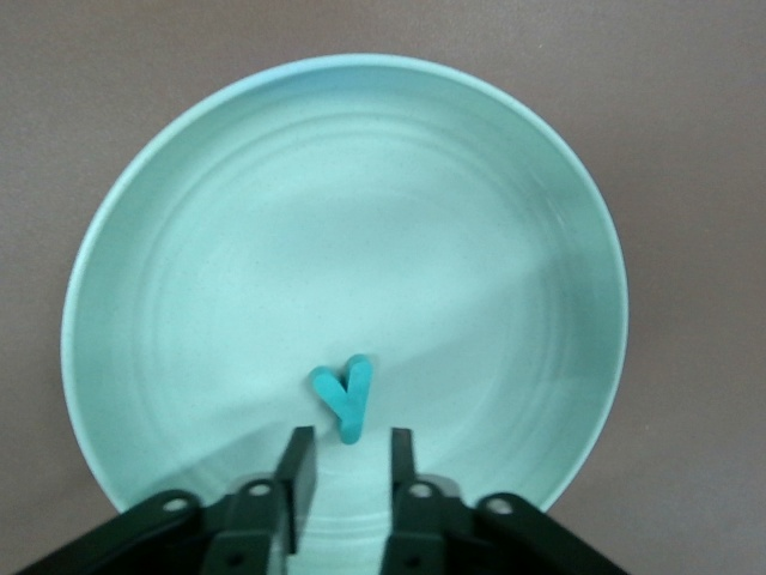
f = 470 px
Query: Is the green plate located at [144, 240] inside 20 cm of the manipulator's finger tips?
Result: yes
